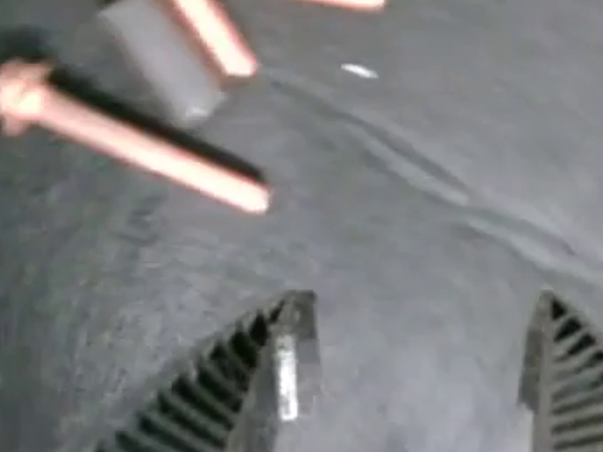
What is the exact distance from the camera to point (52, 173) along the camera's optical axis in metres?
0.239

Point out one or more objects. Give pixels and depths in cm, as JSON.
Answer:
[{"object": "sleeve", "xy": [156, 53], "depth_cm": 21.1}]

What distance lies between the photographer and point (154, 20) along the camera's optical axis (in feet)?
0.688

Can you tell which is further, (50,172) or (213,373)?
(50,172)

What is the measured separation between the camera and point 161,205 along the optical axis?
0.240 meters

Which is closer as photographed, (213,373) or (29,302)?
(213,373)

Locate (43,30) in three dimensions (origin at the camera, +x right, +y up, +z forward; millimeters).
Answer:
(-73, 56, 230)

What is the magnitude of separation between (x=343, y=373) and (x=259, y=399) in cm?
14.3

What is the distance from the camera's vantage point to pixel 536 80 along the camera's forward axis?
23.2 centimetres

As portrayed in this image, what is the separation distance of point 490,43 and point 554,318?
0.127 m

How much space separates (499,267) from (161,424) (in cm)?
16.3

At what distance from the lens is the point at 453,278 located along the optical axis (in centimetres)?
24.4

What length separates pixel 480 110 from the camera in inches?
9.20

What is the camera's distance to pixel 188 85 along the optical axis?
0.213 metres

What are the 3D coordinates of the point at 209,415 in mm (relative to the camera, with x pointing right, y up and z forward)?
(-12, -24, 103)

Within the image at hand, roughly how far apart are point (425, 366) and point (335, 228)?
5.2 centimetres

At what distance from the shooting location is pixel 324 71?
0.231m
